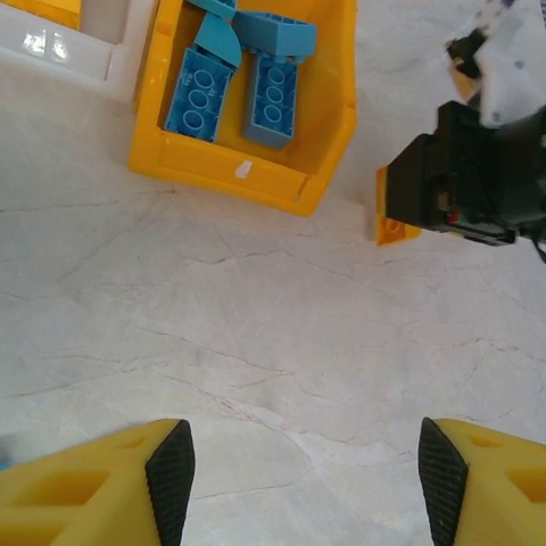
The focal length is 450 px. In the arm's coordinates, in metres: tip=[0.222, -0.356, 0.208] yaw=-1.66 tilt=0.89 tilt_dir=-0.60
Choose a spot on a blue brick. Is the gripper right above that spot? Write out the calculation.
Blue brick: pixel (272, 82)
Spot straight below the gripper: (131, 422)
Offset right in the picture ≈ 0.065 m
Offset up in the picture ≈ 0.226 m
Picture right, in the arm's axes = (cos(yaw), sin(yaw)) = (cos(-1.66), sin(-1.66)) = (-0.089, -0.996)
Picture up, in the arm's axes = (-sin(yaw), cos(yaw)) = (0.996, -0.089)
Move = offset right × picture right + offset up × picture up = 0.065 × (-0.089, -0.996) + 0.226 × (0.996, -0.089) = (0.219, -0.085) m
Target = tip + move = (0.222, -0.356) + (0.219, -0.085) = (0.441, -0.441) m
Length of the move = √(0.219² + (-0.085)²) = 0.235 m
Lined up (within 0.02 m)? 0.235 ≥ 0.02, so no
